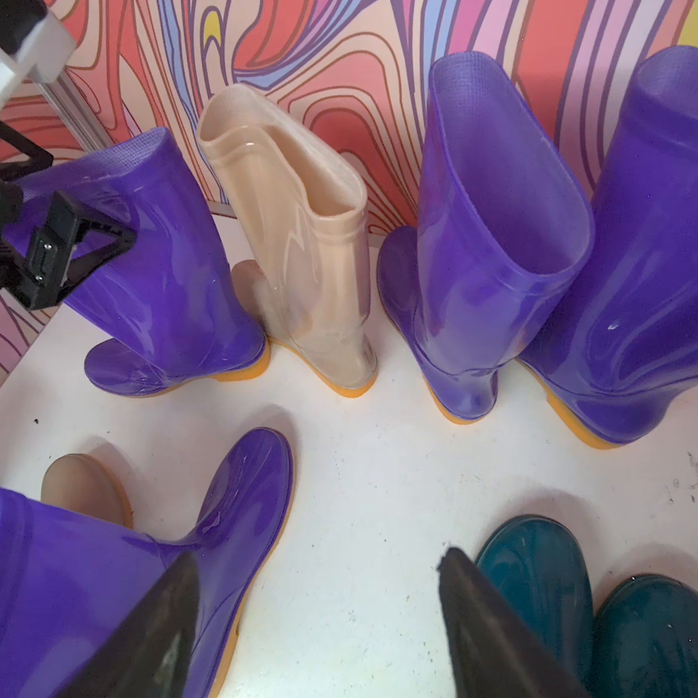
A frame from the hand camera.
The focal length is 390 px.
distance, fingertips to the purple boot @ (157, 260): 28.2 centimeters
